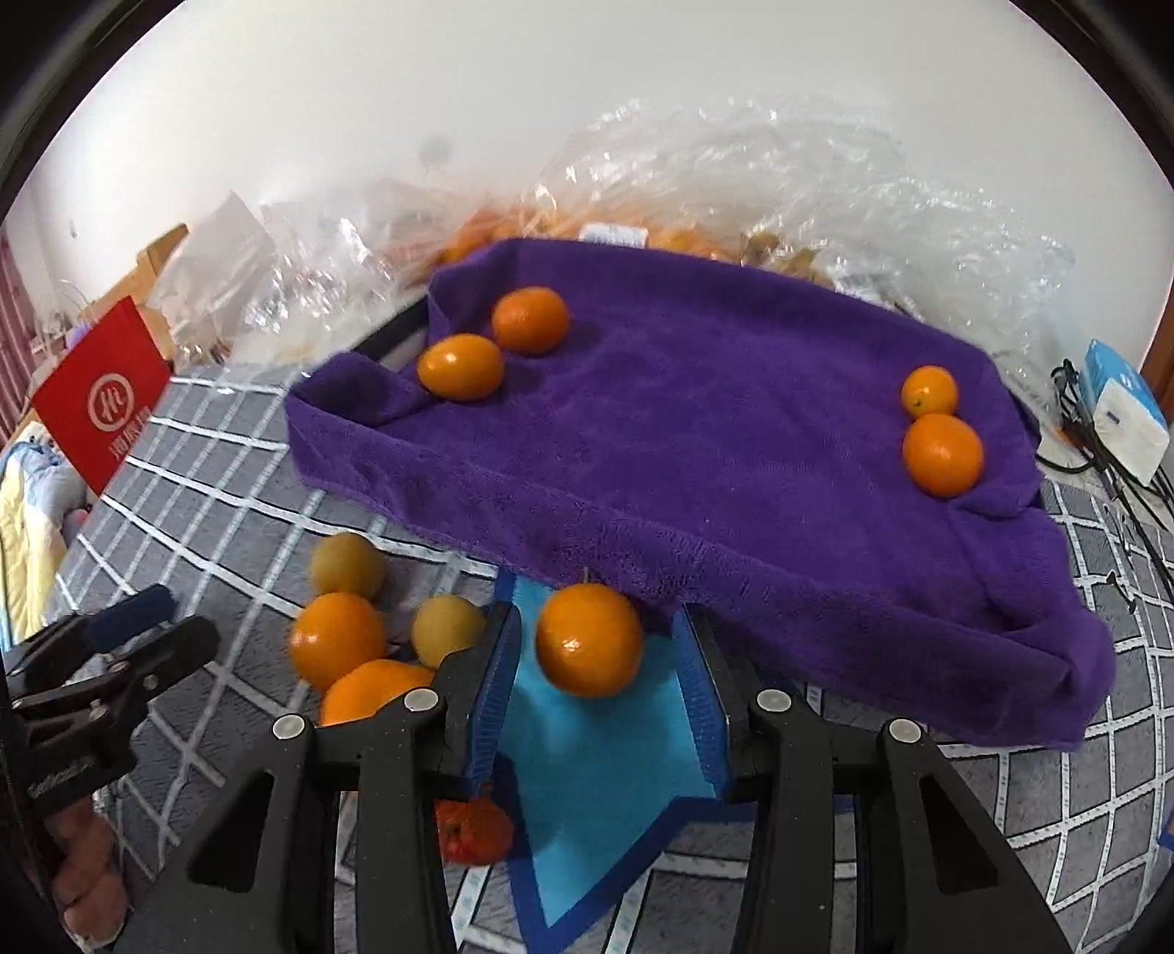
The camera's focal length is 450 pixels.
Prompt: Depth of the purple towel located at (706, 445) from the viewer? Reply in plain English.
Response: The depth is 0.181 meters.

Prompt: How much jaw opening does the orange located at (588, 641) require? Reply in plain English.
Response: Somewhere near 0.028 meters.

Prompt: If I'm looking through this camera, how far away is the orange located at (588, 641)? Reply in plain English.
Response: Around 0.112 meters.

